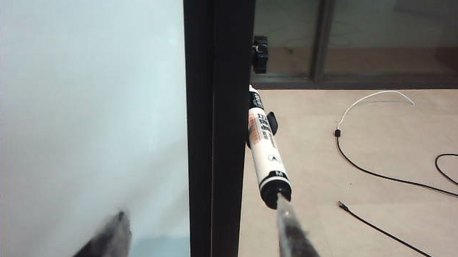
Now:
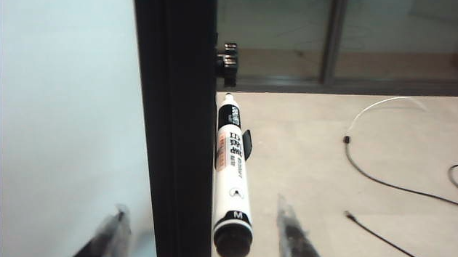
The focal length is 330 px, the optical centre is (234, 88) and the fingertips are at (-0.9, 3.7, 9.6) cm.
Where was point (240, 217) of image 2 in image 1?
[281, 175]
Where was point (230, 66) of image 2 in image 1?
[261, 55]
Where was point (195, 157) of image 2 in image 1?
[232, 134]
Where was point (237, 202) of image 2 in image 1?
[276, 164]
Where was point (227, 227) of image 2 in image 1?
[272, 183]
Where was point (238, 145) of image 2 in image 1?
[266, 123]
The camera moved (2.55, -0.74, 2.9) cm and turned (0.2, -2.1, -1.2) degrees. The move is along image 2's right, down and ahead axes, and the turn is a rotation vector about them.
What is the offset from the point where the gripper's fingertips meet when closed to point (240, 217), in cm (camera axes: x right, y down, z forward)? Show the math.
In image 1: (281, 175)
Lens distortion: small
Corrected for the turn = (281, 175) rotated by (-0.2, 2.1, 1.2) degrees = (292, 178)
Shift in x = 292 − 240 = 52 px
Pixels from centre = 292 − 234 = 58 px
Depth = (focal length × move right − pixels from centre × move ahead) / shift = (330 × 2.55 − 58 × 2.9) / 52 = (841.5 − 168.2) / 52 = 673.3 / 52 = 12.9 cm
Right of the camera = (x − centre x) × depth / focal length = (240 − 234) × 12.9 / 330 = 0.2 cm
Down from the camera = (y − centre y) × depth / focal length = (217 − 88) × 12.9 / 330 = 5.0 cm
From the fingertips = (right, down, depth) − fingertips = (0.2, 5.0, 12.9) − (-0.9, 3.7, 9.6) = (1.1, 1.3, 3.3) cm
If I closed now, would that point be between the fingertips? no
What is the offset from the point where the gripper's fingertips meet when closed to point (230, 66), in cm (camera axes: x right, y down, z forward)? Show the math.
In image 1: (261, 55)
Lens distortion: small
Corrected for the turn = (261, 55) rotated by (-0.2, 2.1, 1.2) degrees = (274, 57)
Shift in x = 274 − 230 = 44 px
Pixels from centre = 274 − 234 = 40 px
Depth = (focal length × move right − pixels from centre × move ahead) / shift = (330 × 2.55 − 40 × 2.9) / 44 = (841.5 − 116) / 44 = 725.5 / 44 = 16.5 cm
Right of the camera = (x − centre x) × depth / focal length = (230 − 234) × 16.5 / 330 = -0.2 cm
Down from the camera = (y − centre y) × depth / focal length = (66 − 88) × 16.5 / 330 = -1.1 cm
From the fingertips = (right, down, depth) − fingertips = (-0.2, -1.1, 16.5) − (-0.9, 3.7, 9.6) = (0.7, -4.8, 6.9) cm
If I closed now, would that point be between the fingertips? no
